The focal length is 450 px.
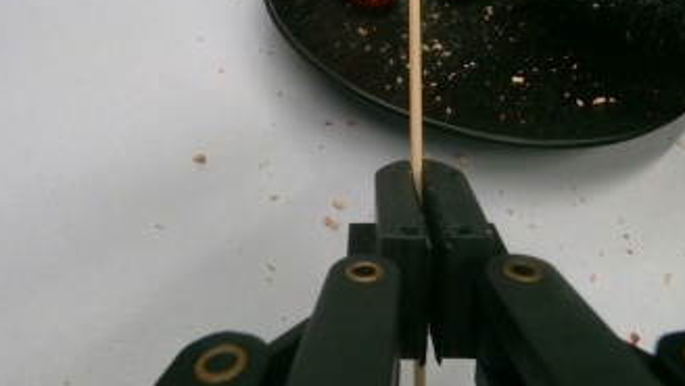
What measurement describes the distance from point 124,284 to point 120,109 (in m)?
0.075

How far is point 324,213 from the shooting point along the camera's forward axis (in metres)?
0.158

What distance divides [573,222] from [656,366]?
113 mm

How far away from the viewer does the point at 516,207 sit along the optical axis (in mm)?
162

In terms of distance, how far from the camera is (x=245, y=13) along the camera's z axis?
0.717 ft

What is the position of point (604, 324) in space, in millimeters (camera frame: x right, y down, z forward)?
(34, 17, 57)

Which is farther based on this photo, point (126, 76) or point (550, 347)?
point (126, 76)

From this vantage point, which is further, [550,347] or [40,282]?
[40,282]

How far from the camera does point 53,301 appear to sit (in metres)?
0.138

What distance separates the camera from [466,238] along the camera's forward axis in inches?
2.95

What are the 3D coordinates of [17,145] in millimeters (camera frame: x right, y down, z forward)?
(-117, -18, 169)

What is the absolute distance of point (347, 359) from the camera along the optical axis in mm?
55

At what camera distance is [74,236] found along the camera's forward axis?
0.149 meters

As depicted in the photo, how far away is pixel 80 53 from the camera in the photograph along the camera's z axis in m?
0.197

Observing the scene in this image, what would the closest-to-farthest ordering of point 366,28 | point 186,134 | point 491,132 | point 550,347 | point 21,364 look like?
point 550,347
point 21,364
point 491,132
point 186,134
point 366,28

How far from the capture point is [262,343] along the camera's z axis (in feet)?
0.204

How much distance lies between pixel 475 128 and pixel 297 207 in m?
0.067

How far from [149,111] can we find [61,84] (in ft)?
0.131

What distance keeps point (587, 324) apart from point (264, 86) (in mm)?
160

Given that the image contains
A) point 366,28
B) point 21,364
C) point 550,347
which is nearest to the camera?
point 550,347

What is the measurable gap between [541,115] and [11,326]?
18.3 cm

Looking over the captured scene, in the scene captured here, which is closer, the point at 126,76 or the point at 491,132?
the point at 491,132

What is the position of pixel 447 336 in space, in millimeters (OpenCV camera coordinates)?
(18, 25, 79)
